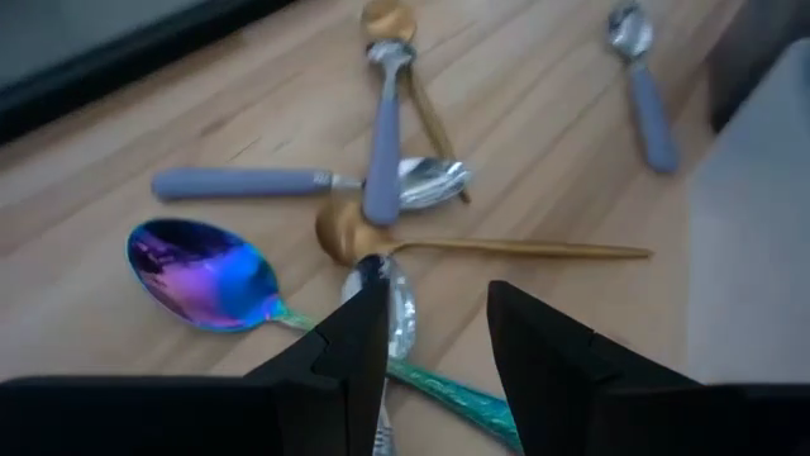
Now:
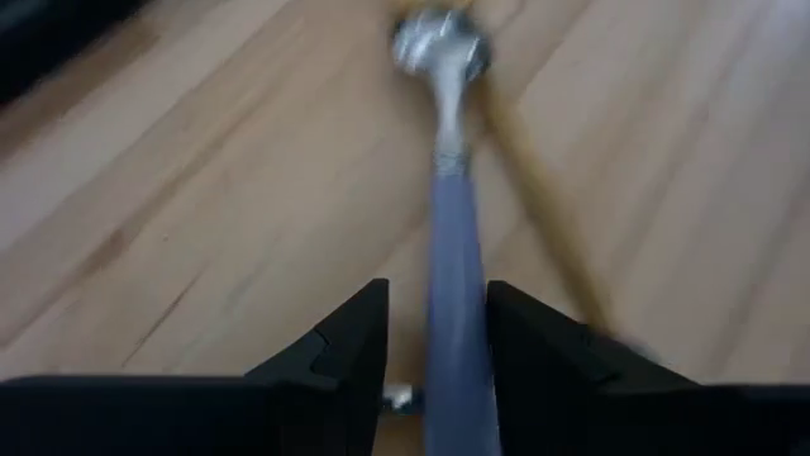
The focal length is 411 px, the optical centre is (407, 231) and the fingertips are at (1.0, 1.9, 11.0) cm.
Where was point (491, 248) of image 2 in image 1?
[405, 139]
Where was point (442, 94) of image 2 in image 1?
[387, 72]
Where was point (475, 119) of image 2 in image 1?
[405, 88]
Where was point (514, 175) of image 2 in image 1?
[420, 114]
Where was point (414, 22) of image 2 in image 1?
[379, 44]
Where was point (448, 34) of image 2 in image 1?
[396, 51]
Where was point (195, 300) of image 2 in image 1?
[259, 147]
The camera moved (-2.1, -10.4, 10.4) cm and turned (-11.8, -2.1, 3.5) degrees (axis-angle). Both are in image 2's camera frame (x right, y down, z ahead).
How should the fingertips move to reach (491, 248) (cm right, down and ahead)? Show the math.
In image 1: (405, 139)
Lens distortion: small
Corrected for the turn = (405, 139) rotated by (11.8, 2.1, -3.5) degrees = (412, 44)
Parallax in y = 44 - 248 = -204 px
Pixels from centre = 44 - 231 = -187 px
Depth = (focal length * move down - pixels from centre * move ahead) / parallax = (411 * (-10.4) - (-187) * 10.4) / (-204) = (-4274.4 - (-1944.8)) / (-204) = -2329.6 / (-204) = 11.4 cm
Right of the camera = (x - centre x) * depth / focal length = (491 - 407) * 11.4 / 411 = 2.3 cm
Down from the camera = (y - centre y) * depth / focal length = (248 - 231) * 11.4 / 411 = 0.5 cm
Offset = (right, down, depth) - fingertips = (2.3, 0.5, 11.4) - (1.0, 1.9, 11.0) = (1.3, -1.4, 0.4) cm
Is that point where the fingertips would close? maybe
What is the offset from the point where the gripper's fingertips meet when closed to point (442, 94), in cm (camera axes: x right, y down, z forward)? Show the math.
In image 1: (387, 72)
Lens distortion: small
Corrected for the turn = (387, 72) rotated by (11.8, 2.1, -3.5) degrees = (387, -34)
Parallax in y = -34 - 94 = -128 px
Pixels from centre = -34 - 231 = -265 px
Depth = (focal length * move down - pixels from centre * move ahead) / parallax = (411 * (-10.4) - (-265) * 10.4) / (-128) = (-4274.4 - (-2756)) / (-128) = -1518.4 / (-128) = 11.9 cm
Right of the camera = (x - centre x) * depth / focal length = (442 - 407) * 11.9 / 411 = 1.0 cm
Down from the camera = (y - centre y) * depth / focal length = (94 - 231) * 11.9 / 411 = -4.0 cm
Offset = (right, down, depth) - fingertips = (1.0, -4.0, 11.9) - (1.0, 1.9, 11.0) = (0.0, -5.9, 0.9) cm
Is that point where the fingertips would close? no
